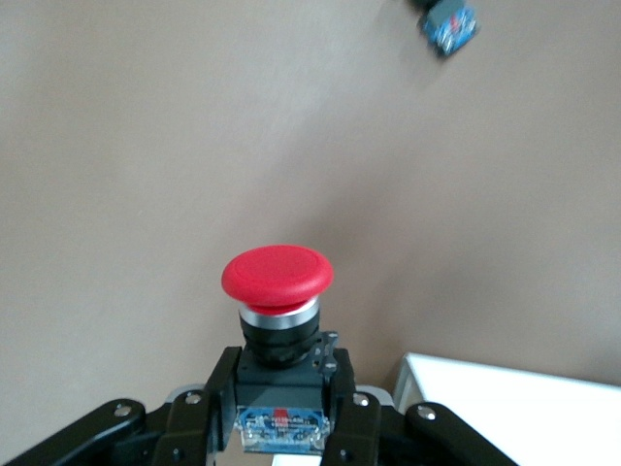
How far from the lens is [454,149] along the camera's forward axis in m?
0.38

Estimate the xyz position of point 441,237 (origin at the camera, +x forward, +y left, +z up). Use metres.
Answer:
(0.401, -0.137, -0.003)

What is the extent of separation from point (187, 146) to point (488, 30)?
1.008 feet

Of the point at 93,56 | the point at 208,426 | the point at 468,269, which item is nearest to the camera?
the point at 208,426

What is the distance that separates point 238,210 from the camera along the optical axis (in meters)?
0.39

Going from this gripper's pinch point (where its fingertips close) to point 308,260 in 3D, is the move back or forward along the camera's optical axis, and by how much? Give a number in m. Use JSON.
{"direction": "back", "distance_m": 0.028}

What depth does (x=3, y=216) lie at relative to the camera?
0.39m

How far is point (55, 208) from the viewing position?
38.7cm

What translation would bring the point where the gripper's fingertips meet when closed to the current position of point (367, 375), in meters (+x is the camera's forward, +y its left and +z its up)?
(0.281, -0.075, -0.107)

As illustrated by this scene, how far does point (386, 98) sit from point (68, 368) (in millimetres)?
467

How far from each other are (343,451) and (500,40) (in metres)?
0.39

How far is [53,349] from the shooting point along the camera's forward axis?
1.412 feet

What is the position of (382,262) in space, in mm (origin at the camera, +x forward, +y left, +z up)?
(408, -76, -30)

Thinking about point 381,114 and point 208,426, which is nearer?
point 208,426

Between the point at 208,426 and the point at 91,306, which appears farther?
the point at 91,306

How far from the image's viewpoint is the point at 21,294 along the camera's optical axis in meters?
0.41

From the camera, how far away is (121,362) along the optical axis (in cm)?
43.6

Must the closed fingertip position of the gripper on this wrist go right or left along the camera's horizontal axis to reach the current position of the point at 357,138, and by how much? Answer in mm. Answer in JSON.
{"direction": "right", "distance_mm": 55}

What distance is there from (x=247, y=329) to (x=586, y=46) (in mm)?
417

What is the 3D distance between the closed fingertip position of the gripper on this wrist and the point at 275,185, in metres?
0.25

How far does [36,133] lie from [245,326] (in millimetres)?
369

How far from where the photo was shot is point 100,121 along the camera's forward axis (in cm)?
36.5

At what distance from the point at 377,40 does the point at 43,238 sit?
39.6 cm

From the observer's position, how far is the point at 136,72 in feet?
1.16

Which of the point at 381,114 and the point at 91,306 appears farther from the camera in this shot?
the point at 91,306

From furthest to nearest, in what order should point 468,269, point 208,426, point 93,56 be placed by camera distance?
point 468,269 → point 93,56 → point 208,426

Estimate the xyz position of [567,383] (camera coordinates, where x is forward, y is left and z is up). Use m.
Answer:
(0.442, -0.302, -0.178)
